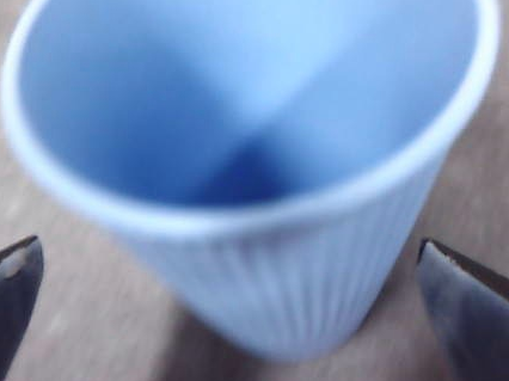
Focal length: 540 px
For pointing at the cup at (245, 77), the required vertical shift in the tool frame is up.
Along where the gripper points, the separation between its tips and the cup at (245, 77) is 2 cm.
